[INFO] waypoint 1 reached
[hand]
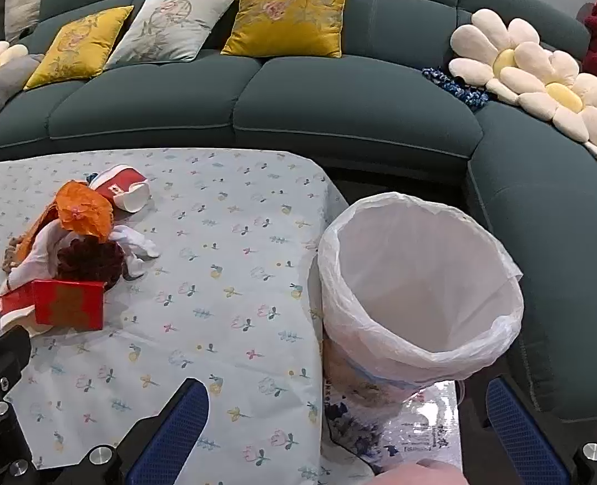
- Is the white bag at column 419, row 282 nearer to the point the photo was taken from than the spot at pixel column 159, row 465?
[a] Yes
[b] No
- [b]
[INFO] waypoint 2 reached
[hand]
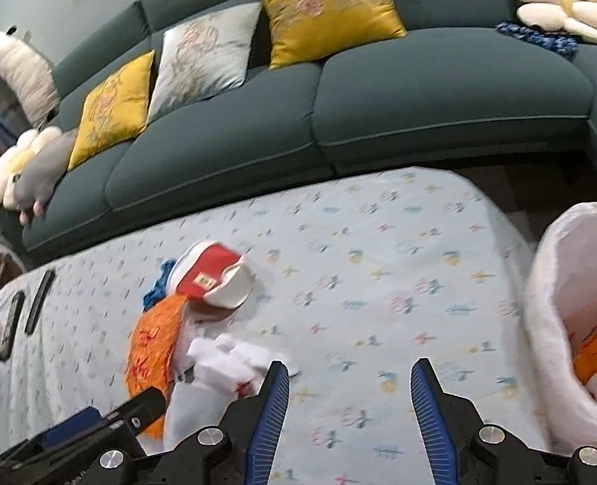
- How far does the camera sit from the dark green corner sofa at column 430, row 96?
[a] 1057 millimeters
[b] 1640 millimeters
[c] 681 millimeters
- [c]
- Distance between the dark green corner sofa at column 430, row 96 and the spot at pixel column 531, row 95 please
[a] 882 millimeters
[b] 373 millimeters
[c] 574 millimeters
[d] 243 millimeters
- [d]
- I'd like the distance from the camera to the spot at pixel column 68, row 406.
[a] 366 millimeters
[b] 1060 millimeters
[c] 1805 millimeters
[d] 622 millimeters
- [a]
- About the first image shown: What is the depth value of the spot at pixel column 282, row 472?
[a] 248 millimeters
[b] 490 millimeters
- [a]
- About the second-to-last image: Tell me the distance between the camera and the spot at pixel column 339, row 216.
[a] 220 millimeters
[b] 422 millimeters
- [b]
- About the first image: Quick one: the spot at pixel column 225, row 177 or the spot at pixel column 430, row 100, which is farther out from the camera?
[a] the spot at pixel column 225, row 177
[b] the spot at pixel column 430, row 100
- [b]
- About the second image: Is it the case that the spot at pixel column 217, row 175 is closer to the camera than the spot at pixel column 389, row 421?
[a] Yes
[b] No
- [b]
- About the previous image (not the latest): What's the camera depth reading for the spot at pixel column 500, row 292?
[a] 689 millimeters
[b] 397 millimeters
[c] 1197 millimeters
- [b]
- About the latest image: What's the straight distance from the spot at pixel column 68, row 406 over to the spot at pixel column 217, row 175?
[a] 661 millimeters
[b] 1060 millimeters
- [a]
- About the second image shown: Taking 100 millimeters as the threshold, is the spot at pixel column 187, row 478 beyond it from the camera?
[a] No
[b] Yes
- [a]
